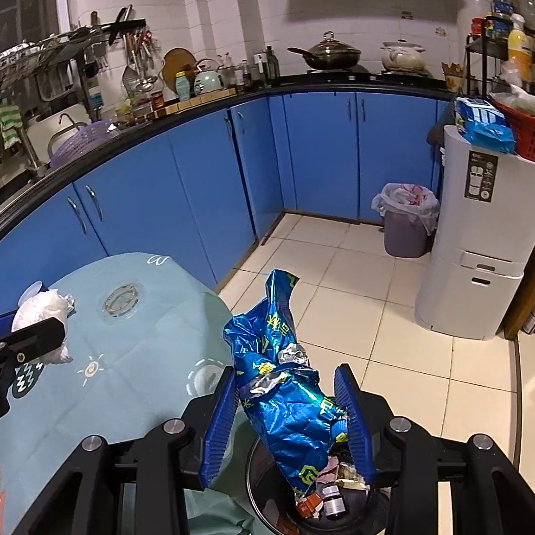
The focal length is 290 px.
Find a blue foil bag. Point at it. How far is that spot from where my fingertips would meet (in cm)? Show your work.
Where the fingertips would meet: pixel (289, 378), depth ≈ 12.9 cm
Blue foil bag: pixel (285, 406), depth ≈ 10.0 cm
Ahead = object depth - fingertip depth = 10.0 - 12.9 = -2.9 cm
Right of the fingertips ≈ -0.1 cm
Down from the fingertips ≈ 0.3 cm
Straight-line distance = √(ahead² + right² + down²) = √((-2.9)² + (-0.1)² + 0.3²) = 2.9 cm
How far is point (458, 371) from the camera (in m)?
0.84
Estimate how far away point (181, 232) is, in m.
0.96
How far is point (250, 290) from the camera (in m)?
1.26
